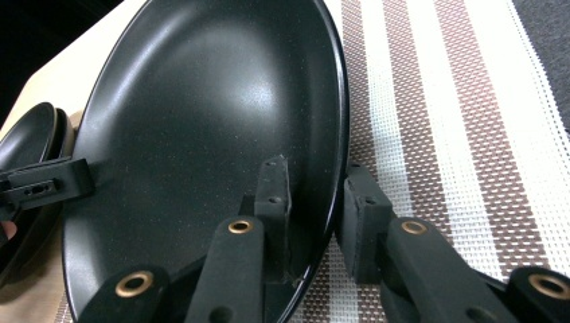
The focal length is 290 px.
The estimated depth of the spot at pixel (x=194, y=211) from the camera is 0.159 metres.
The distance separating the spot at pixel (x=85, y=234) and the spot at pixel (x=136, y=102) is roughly 0.094 metres.
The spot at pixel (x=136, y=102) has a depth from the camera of 0.206 metres.
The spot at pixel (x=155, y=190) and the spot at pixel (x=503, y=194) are 0.175 metres apart.
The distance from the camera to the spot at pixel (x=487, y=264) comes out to 0.092 metres.
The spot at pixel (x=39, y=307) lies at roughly 0.236 metres from the camera.
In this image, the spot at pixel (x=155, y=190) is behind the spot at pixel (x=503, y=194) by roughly 0.084 metres.
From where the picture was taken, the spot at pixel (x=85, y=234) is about 0.185 metres away.
